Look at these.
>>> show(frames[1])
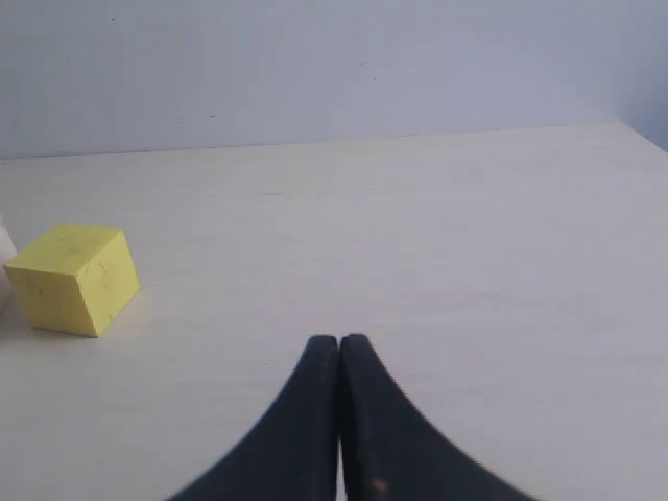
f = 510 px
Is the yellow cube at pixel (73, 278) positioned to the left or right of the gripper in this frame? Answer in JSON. {"estimate": "left"}
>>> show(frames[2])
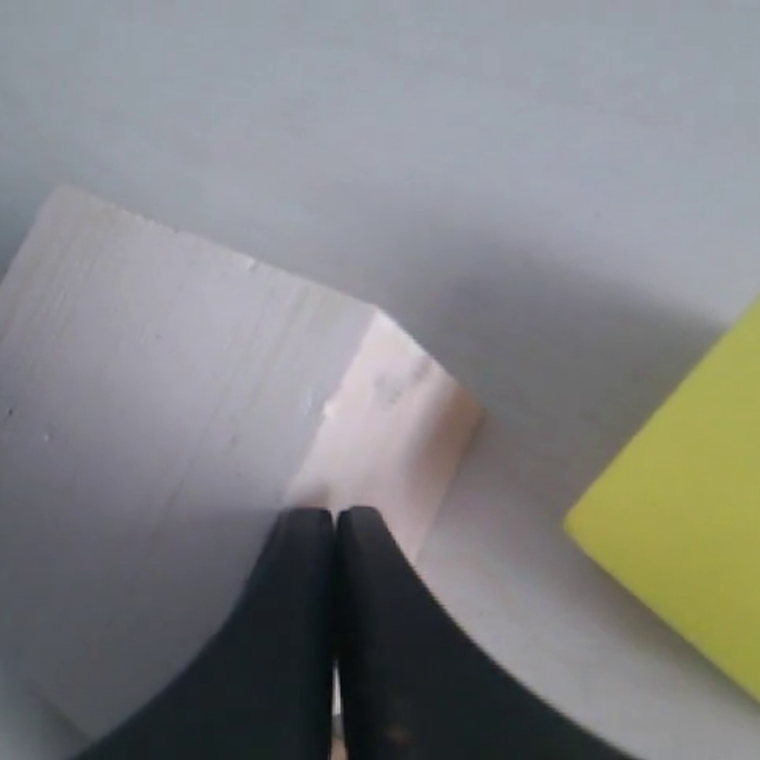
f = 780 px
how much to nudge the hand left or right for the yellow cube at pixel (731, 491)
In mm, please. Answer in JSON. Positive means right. {"right_mm": 58}
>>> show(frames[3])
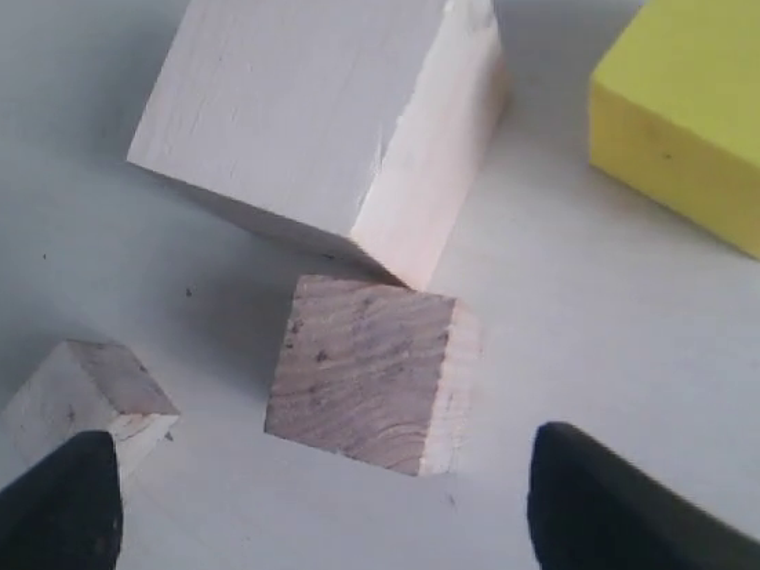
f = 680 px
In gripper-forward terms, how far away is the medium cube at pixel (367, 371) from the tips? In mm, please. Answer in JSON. {"estimate_mm": 70}
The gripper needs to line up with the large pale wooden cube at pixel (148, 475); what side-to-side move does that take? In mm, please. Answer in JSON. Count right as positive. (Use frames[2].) {"right_mm": -31}
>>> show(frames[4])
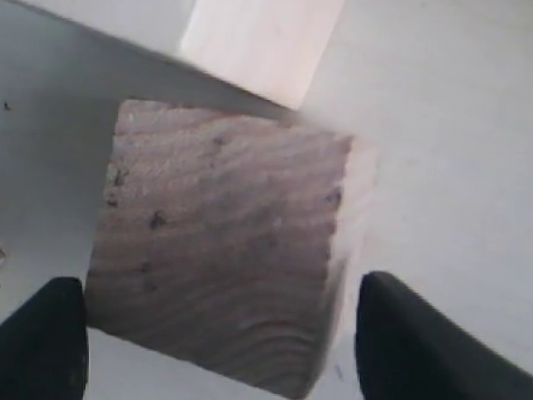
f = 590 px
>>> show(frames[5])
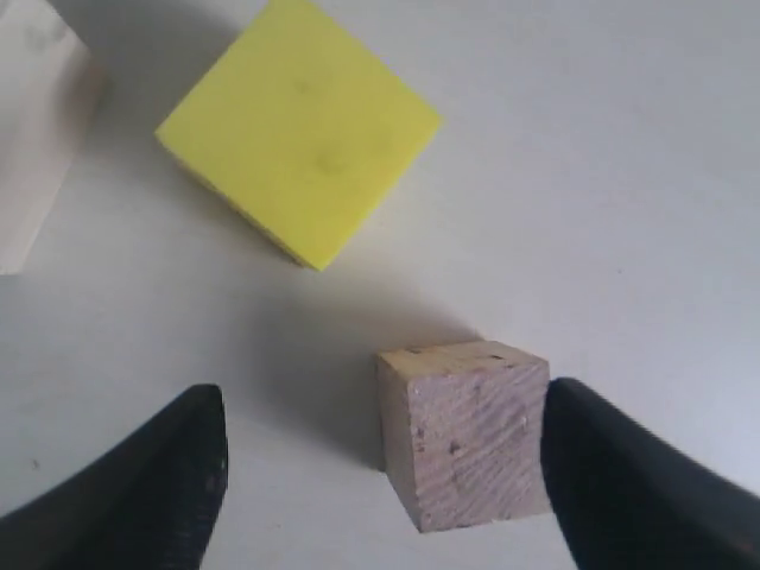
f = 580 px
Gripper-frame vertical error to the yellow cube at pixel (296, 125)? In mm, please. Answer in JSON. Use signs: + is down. {"down_mm": -51}
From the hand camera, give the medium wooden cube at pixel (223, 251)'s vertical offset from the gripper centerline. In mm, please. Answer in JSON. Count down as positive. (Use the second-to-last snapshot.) {"down_mm": -17}
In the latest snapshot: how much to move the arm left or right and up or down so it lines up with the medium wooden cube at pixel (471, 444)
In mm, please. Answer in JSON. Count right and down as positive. {"right_mm": 29, "down_mm": 46}
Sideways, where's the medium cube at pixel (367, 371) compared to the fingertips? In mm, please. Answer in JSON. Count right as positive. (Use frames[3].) {"right_mm": 14}
